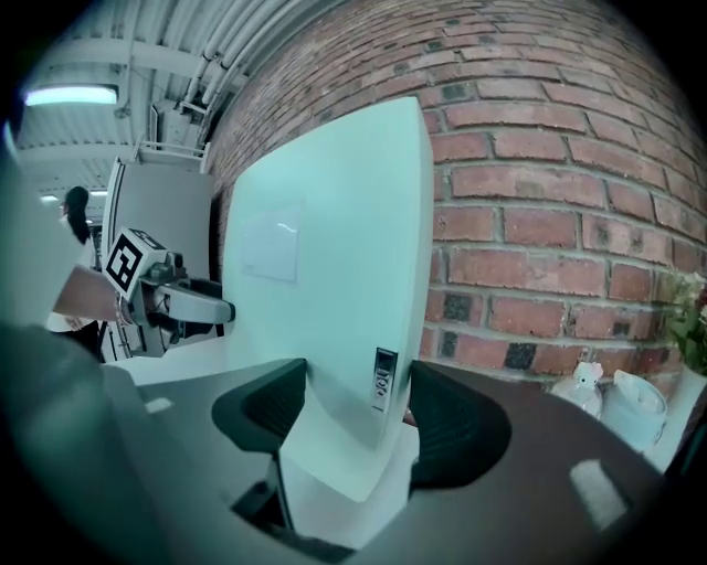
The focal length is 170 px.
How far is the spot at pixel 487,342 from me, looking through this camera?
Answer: 18.5 cm.
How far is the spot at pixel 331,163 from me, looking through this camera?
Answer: 8.7 cm.
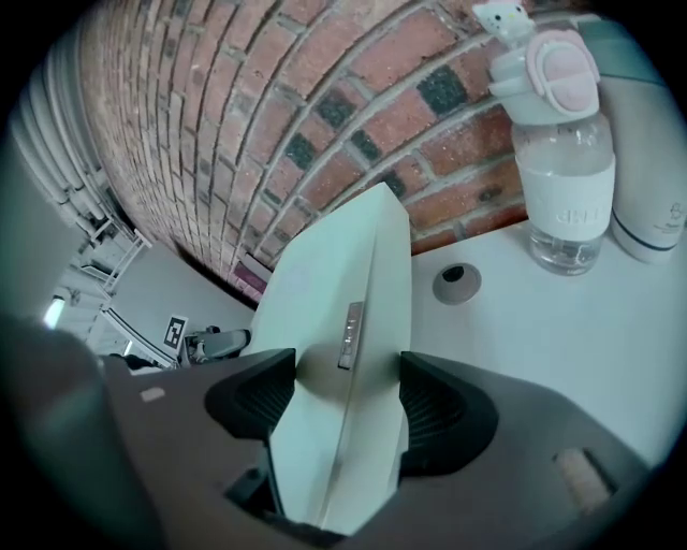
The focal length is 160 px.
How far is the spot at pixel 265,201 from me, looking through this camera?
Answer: 28.4 cm.
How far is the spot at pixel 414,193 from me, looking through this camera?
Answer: 19.0 cm.
